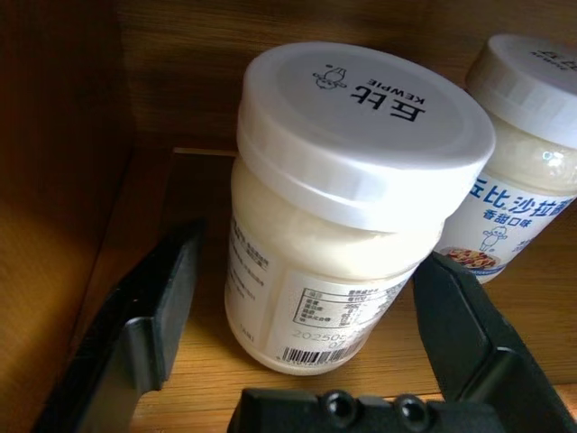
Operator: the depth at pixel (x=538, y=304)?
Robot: 16.4 cm
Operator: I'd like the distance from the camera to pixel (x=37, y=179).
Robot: 9.7 cm
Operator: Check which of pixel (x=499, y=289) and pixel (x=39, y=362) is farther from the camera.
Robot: pixel (x=499, y=289)
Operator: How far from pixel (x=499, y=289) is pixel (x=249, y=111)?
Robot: 15.4 cm
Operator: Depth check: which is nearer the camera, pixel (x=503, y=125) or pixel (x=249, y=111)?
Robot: pixel (x=249, y=111)
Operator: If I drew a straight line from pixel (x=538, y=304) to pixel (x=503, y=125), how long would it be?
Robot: 9.8 cm
